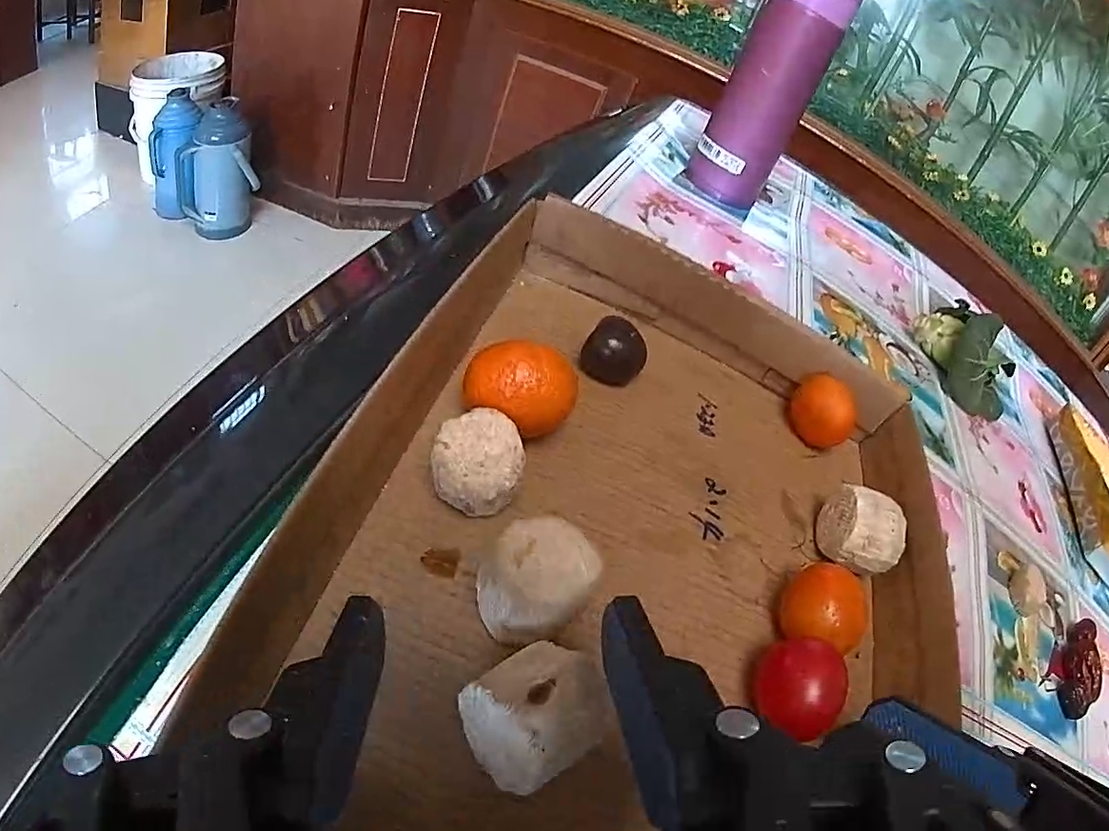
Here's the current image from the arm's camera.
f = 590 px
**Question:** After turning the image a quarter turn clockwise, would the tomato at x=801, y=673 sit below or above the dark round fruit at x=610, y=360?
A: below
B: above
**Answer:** A

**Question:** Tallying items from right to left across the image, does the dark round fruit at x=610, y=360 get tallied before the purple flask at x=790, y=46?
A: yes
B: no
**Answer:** B

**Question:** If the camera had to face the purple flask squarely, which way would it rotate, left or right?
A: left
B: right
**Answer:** B

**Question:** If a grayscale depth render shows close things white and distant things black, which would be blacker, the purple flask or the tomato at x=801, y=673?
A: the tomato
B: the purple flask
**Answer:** B

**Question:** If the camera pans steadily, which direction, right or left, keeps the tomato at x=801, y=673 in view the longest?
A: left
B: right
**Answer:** B

